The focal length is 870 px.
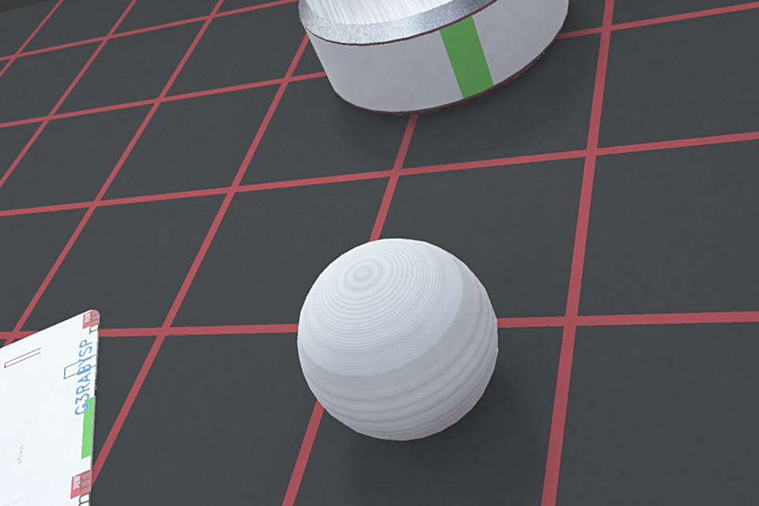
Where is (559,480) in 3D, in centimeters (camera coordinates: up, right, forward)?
(-4.6, 3.6, 17.5)

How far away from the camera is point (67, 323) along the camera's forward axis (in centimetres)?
26.6

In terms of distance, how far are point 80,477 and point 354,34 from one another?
145 mm

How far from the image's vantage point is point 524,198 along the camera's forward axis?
234mm

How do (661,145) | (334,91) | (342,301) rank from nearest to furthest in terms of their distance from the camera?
(342,301)
(661,145)
(334,91)

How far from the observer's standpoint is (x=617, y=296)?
0.201m

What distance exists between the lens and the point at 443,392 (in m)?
0.169

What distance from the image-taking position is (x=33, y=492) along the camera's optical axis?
0.222 metres

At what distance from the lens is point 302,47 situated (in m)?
0.334

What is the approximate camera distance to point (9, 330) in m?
0.275

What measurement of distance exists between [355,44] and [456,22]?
0.031m

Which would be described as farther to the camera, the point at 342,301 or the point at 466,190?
the point at 466,190

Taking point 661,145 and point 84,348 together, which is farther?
point 84,348

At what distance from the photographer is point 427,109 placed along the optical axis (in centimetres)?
27.0

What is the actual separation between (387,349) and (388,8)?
0.130 meters

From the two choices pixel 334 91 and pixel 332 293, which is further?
pixel 334 91

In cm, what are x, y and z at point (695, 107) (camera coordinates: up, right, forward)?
(4.0, 8.6, 23.6)

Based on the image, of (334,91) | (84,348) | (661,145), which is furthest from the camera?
(334,91)

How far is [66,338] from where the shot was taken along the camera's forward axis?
0.261 m

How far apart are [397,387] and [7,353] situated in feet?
0.502

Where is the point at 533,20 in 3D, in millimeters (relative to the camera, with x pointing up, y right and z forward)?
(70, 46, 261)

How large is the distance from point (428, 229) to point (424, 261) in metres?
0.065

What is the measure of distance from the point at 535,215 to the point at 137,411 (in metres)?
0.117
